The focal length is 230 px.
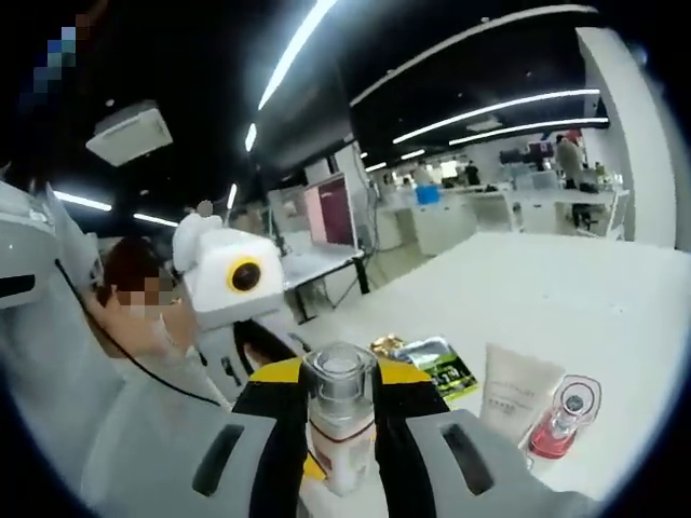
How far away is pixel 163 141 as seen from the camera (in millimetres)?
2110

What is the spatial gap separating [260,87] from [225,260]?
2843mm

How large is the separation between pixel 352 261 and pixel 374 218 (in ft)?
10.95

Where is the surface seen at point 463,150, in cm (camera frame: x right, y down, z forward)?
(266.7, -240.6, 409.9)

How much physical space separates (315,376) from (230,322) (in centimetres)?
9.3

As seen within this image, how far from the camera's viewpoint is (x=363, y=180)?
14.564ft

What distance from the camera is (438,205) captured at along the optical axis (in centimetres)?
258.1

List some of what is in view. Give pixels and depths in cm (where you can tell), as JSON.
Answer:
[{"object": "white tube", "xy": [516, 391], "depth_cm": 9.6}, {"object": "small red-filled bottle", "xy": [564, 416]}]

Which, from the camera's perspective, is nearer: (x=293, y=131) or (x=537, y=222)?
(x=293, y=131)

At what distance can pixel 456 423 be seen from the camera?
0.05m

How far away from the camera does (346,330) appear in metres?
0.54

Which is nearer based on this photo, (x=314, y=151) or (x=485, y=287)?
(x=485, y=287)

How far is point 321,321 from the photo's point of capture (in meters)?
0.61

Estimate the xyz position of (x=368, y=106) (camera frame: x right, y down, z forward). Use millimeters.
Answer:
(473, -2738, 3395)

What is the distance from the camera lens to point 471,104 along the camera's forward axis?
3054mm

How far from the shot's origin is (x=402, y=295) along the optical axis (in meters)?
0.64

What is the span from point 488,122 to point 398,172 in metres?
2.43
